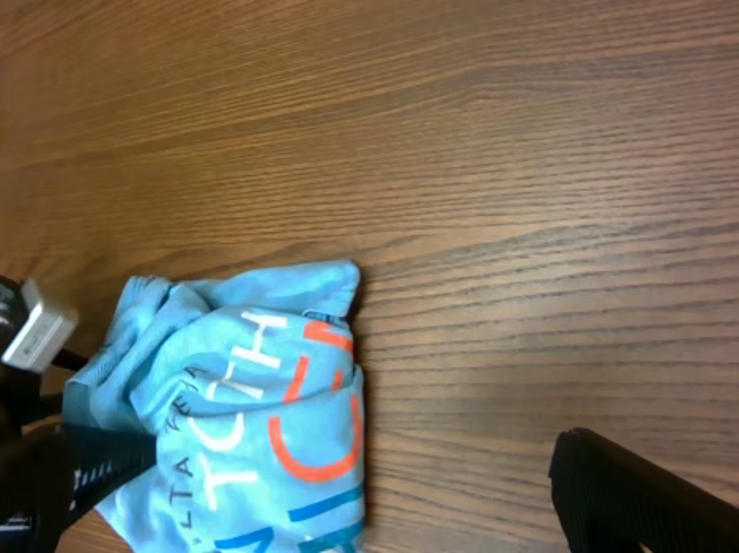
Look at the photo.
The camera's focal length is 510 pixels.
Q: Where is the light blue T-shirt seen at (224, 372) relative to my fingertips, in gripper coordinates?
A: 2.1 in to the left; 4.6 in down; 7.2 in forward.
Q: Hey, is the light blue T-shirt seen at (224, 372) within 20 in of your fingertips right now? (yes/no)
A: Yes.
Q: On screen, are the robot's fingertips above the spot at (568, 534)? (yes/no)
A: Yes.
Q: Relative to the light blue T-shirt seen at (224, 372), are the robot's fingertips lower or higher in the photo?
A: Lower.
